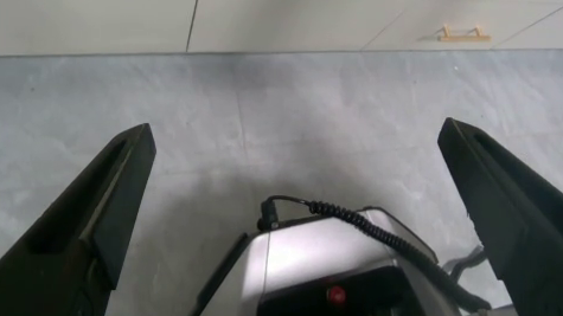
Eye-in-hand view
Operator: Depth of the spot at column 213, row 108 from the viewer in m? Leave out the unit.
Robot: 0.845
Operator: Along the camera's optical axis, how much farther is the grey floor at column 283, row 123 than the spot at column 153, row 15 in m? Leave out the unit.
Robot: 0.295
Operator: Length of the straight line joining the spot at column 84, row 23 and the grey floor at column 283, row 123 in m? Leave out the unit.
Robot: 0.459
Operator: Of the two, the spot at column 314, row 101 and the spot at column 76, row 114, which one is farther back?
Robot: spot at column 314, row 101
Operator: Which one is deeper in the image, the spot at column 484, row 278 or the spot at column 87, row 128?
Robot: spot at column 484, row 278
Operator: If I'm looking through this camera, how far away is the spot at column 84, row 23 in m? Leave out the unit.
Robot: 0.581
